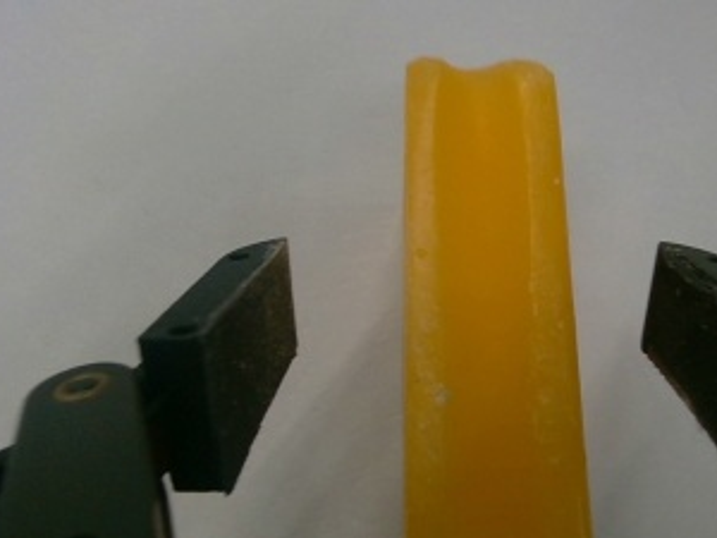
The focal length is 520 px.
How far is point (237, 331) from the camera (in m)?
0.082
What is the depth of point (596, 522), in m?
0.144
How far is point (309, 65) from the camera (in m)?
0.174
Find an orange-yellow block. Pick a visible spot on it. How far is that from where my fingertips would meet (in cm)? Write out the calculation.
Where the fingertips would meet: pixel (460, 264), depth ≈ 10.8 cm
Orange-yellow block: pixel (498, 520), depth ≈ 8.1 cm
Ahead = object depth − fingertip depth = 8.1 − 10.8 = -2.7 cm
Right of the fingertips ≈ 0.5 cm
Down from the fingertips ≈ 4.1 cm
Total distance = √(ahead² + right² + down²) = √((-2.7)² + 0.5² + 4.1²) = 4.9 cm
